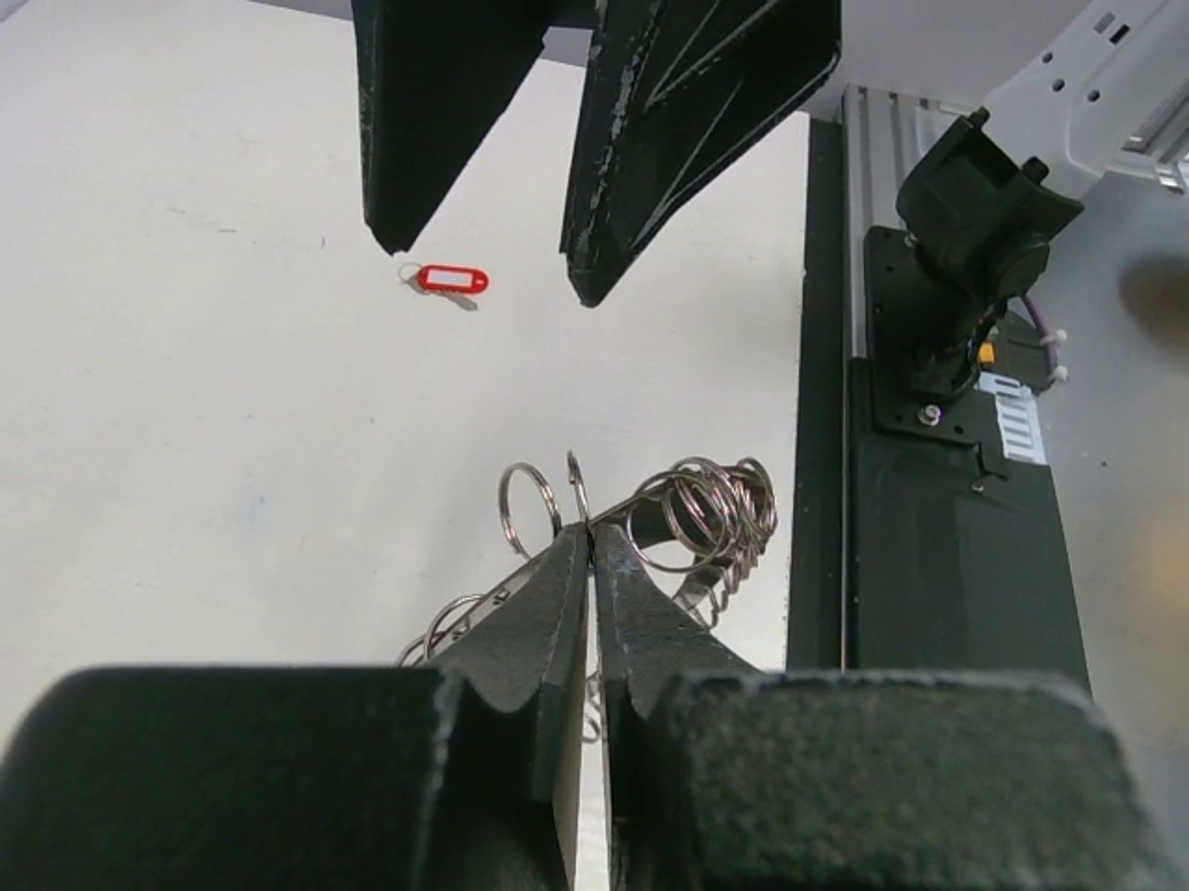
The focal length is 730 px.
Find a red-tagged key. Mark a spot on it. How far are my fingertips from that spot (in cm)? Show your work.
Where the fingertips would meet: at (590, 541), depth ~ 14.9 cm
Red-tagged key: at (439, 279), depth ~ 50.5 cm
Forward = object depth - fingertip depth = 50.5 - 14.9 = 35.6 cm
Right of the fingertips ~ -10.9 cm
Down from the fingertips ~ -14.0 cm
Distance = sqrt(forward**2 + right**2 + down**2) = sqrt(35.6**2 + (-10.9)**2 + (-14.0)**2) = 39.8 cm
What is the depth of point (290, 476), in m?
0.41
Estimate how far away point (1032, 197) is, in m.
0.38
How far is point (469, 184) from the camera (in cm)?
56.5
